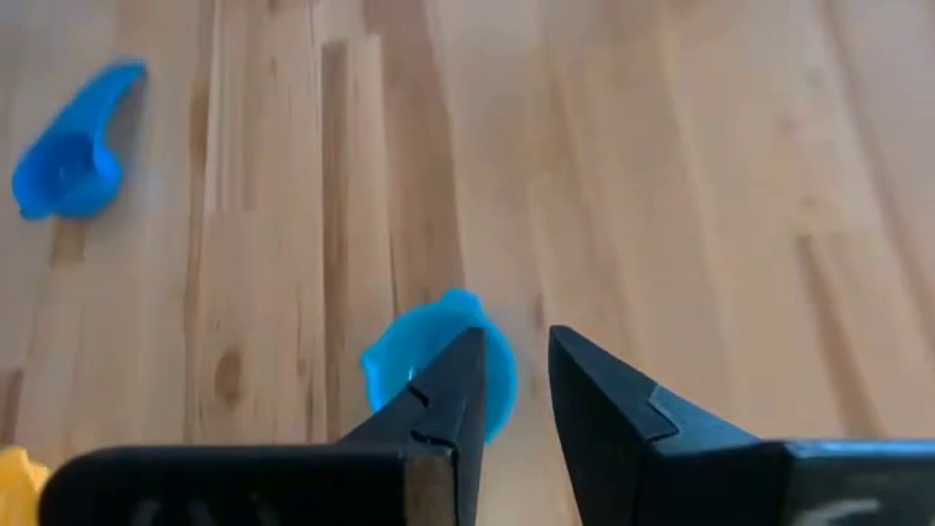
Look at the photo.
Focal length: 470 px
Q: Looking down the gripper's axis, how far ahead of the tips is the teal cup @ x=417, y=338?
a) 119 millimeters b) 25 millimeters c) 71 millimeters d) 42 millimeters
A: a
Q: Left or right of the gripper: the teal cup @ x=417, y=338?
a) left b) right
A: a
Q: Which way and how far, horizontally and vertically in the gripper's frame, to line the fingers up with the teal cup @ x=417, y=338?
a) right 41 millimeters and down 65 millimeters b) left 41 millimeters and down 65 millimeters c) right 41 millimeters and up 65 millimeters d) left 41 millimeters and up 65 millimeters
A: b
